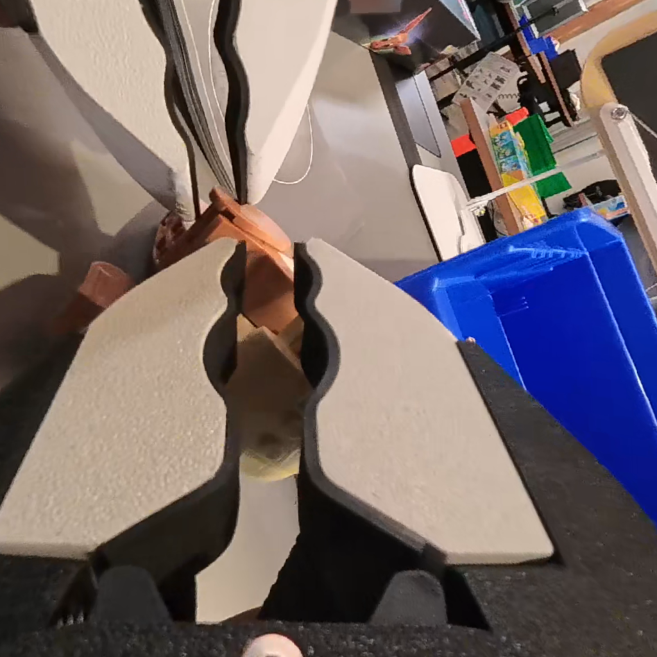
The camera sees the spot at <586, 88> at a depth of 52.1 cm.
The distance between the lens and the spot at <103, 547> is 6.3 cm.
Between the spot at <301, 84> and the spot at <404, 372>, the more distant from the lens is the spot at <301, 84>.
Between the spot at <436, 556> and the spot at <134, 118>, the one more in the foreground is the spot at <436, 556>.
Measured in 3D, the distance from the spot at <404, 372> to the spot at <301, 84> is 7.9 cm.
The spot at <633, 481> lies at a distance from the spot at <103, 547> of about 45.6 cm.
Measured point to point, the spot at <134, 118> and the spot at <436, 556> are 10.4 cm apart.
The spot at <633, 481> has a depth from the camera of 44.1 cm.
